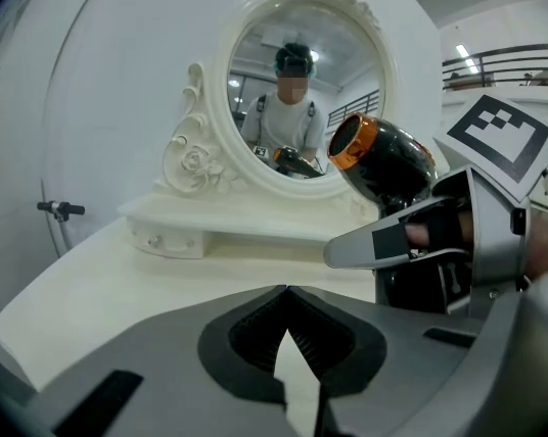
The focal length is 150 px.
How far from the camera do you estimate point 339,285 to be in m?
0.31

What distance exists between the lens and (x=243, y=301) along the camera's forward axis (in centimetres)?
8.4

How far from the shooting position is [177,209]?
11.81 inches

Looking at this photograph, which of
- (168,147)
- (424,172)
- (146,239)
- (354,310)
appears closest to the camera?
(354,310)

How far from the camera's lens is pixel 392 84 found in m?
0.29

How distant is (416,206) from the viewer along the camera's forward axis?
0.07 m

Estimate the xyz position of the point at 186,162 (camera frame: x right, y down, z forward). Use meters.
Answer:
(-0.200, -0.124, 0.316)

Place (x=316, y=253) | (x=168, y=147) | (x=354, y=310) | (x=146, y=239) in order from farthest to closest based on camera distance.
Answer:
1. (x=316, y=253)
2. (x=168, y=147)
3. (x=146, y=239)
4. (x=354, y=310)

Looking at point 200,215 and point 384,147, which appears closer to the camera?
point 384,147

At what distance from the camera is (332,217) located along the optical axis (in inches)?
16.83

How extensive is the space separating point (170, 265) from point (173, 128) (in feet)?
1.00

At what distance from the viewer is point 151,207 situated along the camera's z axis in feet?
0.91

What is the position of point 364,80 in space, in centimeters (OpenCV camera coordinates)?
(26.5, -41.6, 31.6)

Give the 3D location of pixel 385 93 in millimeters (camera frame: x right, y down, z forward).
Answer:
(329, -374, 309)

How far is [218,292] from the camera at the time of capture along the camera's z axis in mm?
244

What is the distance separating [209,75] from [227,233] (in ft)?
1.15

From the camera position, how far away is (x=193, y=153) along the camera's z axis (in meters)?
0.31

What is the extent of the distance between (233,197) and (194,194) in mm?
98

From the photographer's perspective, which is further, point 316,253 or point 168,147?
point 316,253

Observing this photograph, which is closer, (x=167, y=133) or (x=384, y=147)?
(x=384, y=147)

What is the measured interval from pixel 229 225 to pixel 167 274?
0.15 meters

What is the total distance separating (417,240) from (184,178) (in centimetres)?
41.7

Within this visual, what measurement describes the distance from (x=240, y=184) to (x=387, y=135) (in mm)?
326
